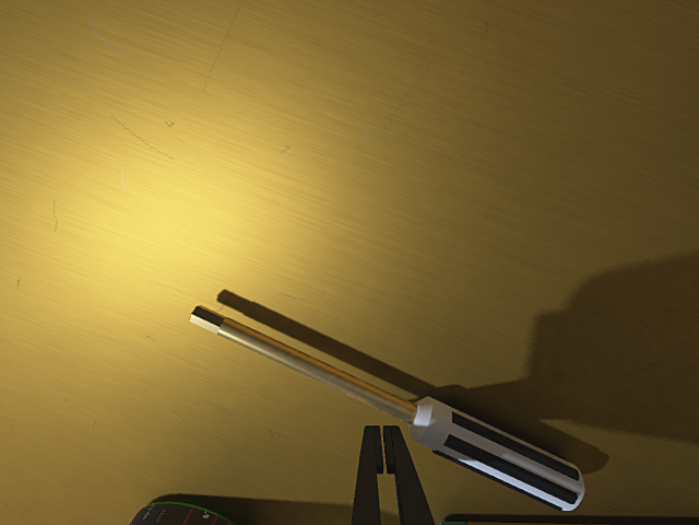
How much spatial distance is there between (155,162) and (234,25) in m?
0.044

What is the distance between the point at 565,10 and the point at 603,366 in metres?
0.094

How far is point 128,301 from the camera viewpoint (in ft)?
0.423

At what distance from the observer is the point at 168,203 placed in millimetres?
110

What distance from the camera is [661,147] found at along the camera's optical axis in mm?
81

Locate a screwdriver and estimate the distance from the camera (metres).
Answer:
(429, 422), 0.111 metres

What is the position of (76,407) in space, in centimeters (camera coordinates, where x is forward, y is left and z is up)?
(16.1, 12.2, -6.5)

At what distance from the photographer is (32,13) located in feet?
0.305

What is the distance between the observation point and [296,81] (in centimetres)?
8.9

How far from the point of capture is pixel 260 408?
0.461 ft

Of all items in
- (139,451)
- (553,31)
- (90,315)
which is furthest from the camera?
(139,451)

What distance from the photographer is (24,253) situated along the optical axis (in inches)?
5.04

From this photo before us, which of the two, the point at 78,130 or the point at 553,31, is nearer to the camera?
the point at 553,31

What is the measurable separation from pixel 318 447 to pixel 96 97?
14.0cm

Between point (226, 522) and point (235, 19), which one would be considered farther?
point (226, 522)

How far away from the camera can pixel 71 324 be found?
0.457ft

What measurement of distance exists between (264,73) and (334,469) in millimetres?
145

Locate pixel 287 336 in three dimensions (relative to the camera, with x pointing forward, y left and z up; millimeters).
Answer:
(123, 21, -25)
